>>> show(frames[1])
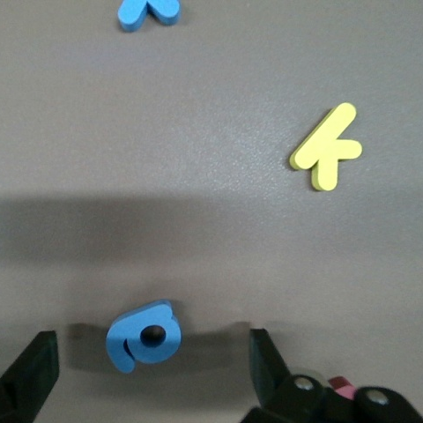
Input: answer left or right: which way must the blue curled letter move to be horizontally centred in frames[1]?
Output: right
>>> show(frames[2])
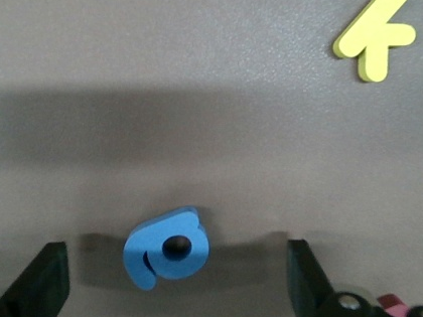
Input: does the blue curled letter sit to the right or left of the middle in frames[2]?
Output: left
